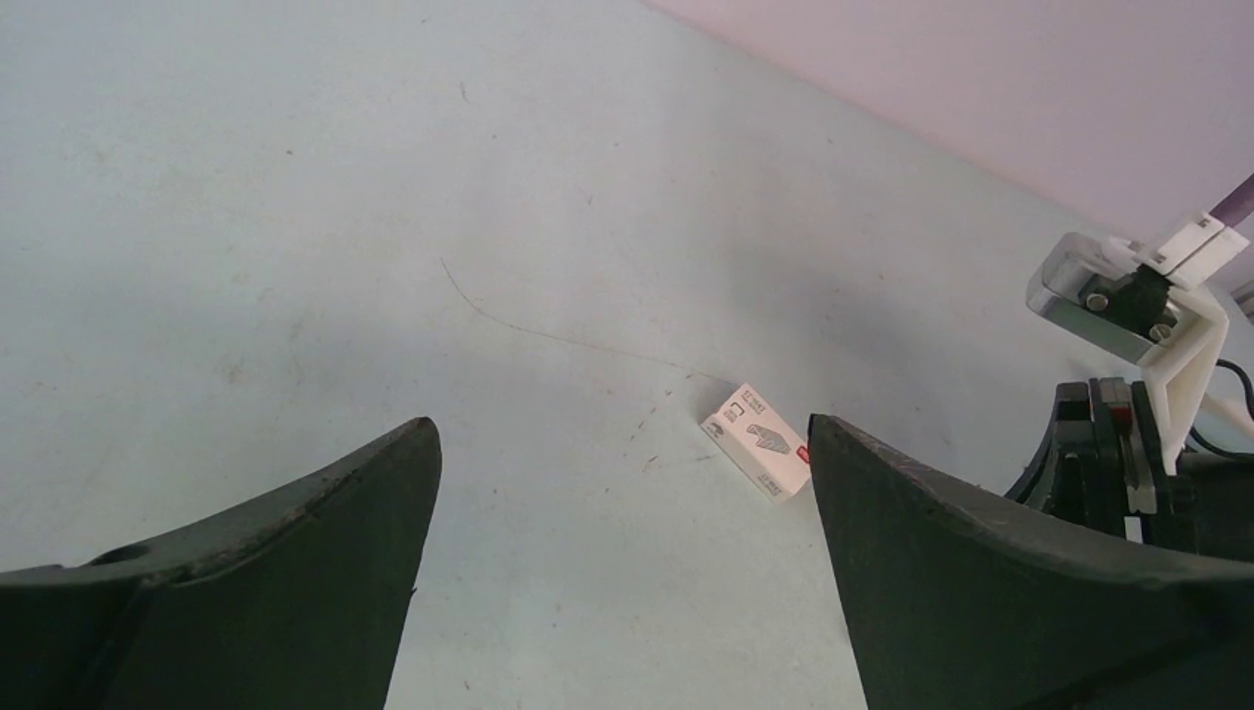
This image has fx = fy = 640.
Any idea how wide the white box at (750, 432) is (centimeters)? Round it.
3 centimeters.
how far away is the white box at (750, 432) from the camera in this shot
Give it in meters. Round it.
0.31 meters.
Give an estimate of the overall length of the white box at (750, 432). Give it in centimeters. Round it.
5 centimeters.
